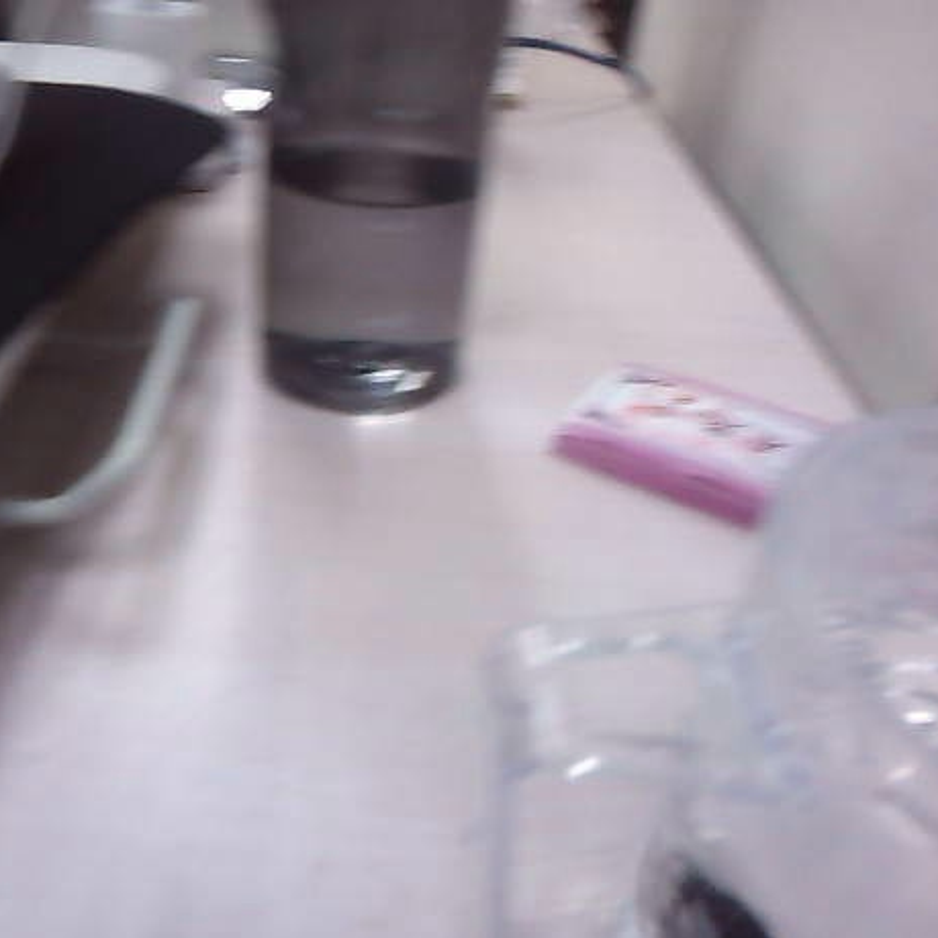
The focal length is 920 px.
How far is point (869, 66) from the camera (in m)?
0.390
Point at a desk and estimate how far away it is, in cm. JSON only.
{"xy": [332, 677], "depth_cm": 20.7}
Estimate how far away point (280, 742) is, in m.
0.193
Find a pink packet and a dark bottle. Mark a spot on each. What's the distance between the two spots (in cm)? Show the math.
Pink packet: pixel (691, 436), depth ≈ 27.5 cm
Dark bottle: pixel (372, 225), depth ≈ 26.2 cm
Offset across the image ≈ 11.1 cm
Depth offset = 27.5 − 26.2 = 1.3 cm
Distance = √(offset across the image² + depth offset²) = √(11.1² + 1.3²) = 11.2 cm
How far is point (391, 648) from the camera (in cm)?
21.5
